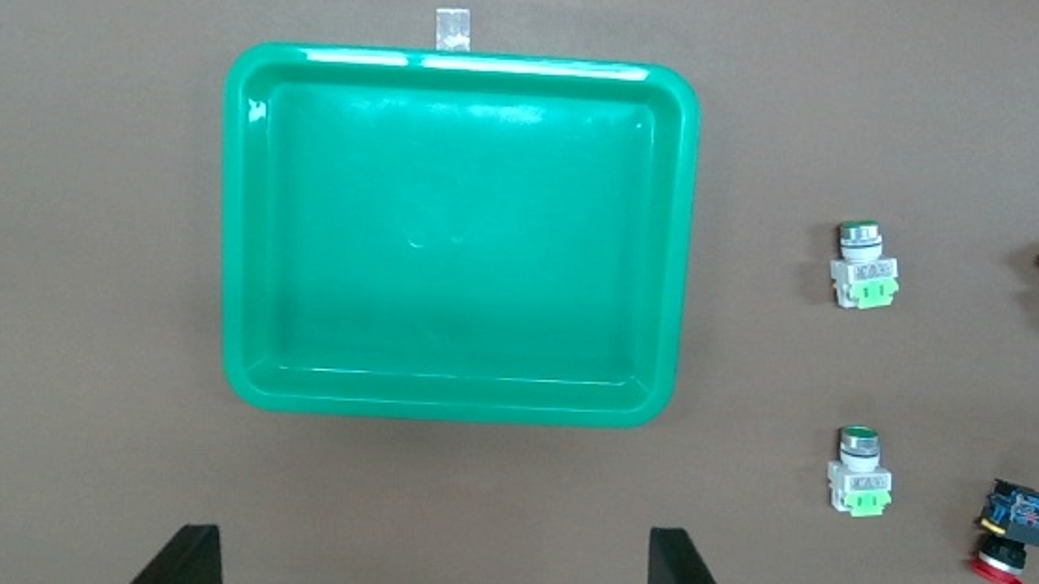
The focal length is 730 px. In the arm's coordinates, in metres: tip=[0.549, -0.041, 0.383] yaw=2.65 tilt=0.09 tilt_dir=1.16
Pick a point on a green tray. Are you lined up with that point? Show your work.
Green tray: at (459, 225)
Spot straight below the gripper: (465, 263)
Offset right in the picture ≈ -0.003 m
Offset up in the picture ≈ 0.029 m
Picture right, in the arm's axes = (cos(yaw), sin(yaw)) = (cos(2.65), sin(2.65)) = (-0.882, 0.472)
Picture up, in the arm's axes = (-sin(yaw), cos(yaw)) = (-0.472, -0.882)
Move = offset right × picture right + offset up × picture up = -0.003 × (-0.882, 0.472) + 0.029 × (-0.472, -0.882) = (-0.011, -0.027) m
Target = tip + move = (0.549, -0.041) + (-0.011, -0.027) = (0.538, -0.068) m
Length of the move = √((-0.011)² + (-0.027)²) = 0.029 m
Lined up (within 0.02 m)? 0.029 ≥ 0.02, so no
